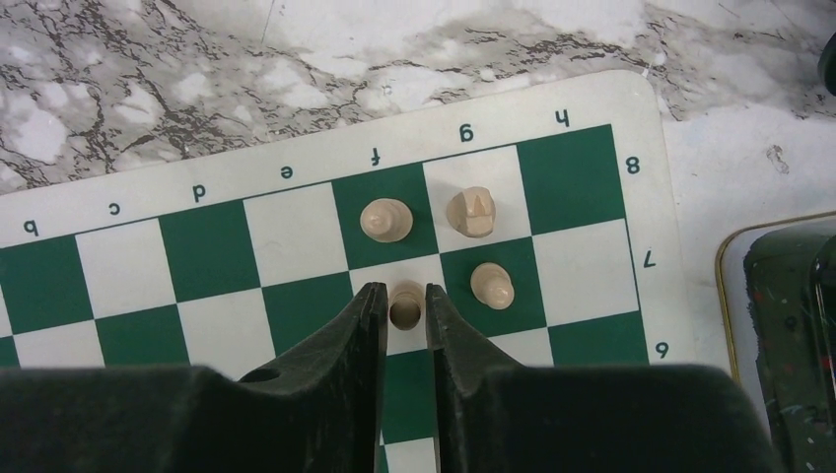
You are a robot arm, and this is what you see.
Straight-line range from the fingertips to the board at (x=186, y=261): 9.5 cm.
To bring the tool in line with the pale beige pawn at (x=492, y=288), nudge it right.
